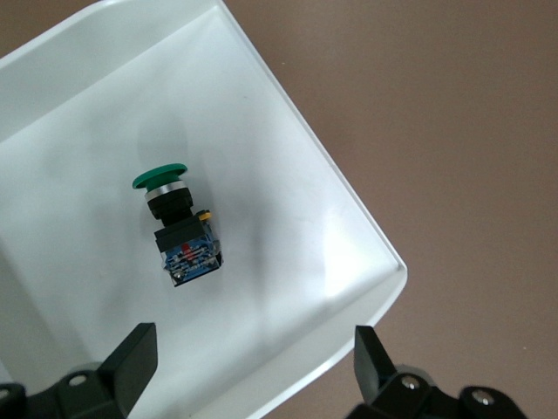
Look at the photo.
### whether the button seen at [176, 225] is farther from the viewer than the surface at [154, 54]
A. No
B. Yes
A

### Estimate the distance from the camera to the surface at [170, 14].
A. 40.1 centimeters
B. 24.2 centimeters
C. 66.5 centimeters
B

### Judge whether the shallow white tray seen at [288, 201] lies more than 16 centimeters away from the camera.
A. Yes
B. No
A

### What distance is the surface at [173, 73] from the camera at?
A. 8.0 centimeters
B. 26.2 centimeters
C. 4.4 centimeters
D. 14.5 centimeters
B

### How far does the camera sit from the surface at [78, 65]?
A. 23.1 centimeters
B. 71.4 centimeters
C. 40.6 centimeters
A

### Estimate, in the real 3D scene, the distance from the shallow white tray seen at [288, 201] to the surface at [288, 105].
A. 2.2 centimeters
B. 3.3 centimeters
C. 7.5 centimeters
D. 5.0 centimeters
C

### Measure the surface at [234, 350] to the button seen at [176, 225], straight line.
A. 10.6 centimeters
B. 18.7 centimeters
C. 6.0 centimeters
A

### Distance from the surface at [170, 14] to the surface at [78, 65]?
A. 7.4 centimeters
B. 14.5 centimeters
A

